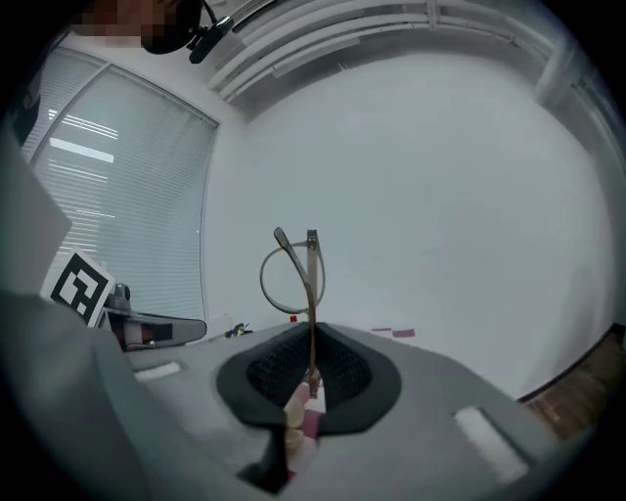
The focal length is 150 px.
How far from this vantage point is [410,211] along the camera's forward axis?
55.1 cm

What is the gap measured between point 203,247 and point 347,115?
1.174 meters

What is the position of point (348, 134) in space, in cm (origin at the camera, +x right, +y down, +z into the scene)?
(19.6, -64.4, 68.9)

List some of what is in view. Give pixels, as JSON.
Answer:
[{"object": "glasses", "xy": [313, 294]}]

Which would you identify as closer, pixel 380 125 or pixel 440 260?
pixel 440 260

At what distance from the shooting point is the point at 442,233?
1.603ft

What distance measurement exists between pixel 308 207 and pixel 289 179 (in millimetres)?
250

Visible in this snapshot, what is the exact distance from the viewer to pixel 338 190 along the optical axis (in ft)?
2.299

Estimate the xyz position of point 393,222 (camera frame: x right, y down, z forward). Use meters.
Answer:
(0.344, -0.117, 0.582)

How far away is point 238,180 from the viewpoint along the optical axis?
3.476 ft

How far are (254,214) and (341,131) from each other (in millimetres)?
755

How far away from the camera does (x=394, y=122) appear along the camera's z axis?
1.892 ft

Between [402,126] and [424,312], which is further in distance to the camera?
[402,126]

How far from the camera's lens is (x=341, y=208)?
69.0 centimetres

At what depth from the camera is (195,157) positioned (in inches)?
29.25

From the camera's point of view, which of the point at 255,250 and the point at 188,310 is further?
the point at 255,250

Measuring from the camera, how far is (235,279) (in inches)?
37.03

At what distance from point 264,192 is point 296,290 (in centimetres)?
66.8
